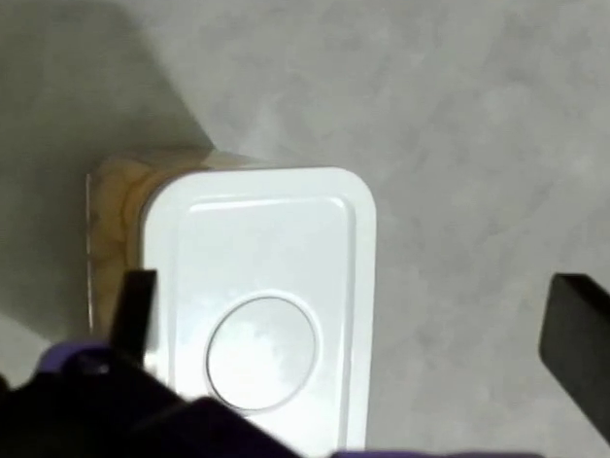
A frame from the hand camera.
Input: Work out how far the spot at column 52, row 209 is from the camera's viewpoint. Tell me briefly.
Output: Measured from the camera, the spot at column 52, row 209 is 40.7 cm away.
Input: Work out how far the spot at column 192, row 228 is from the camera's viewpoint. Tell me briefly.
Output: Measured from the camera, the spot at column 192, row 228 is 27.7 cm away.
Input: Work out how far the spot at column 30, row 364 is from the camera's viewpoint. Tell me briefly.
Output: Measured from the camera, the spot at column 30, row 364 is 42.0 cm away.
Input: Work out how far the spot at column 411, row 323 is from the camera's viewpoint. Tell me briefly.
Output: Measured from the camera, the spot at column 411, row 323 is 54.7 cm away.
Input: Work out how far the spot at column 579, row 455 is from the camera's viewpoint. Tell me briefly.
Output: Measured from the camera, the spot at column 579, row 455 is 66.2 cm away.
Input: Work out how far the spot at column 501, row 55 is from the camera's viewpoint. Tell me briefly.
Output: Measured from the camera, the spot at column 501, row 55 is 53.3 cm away.
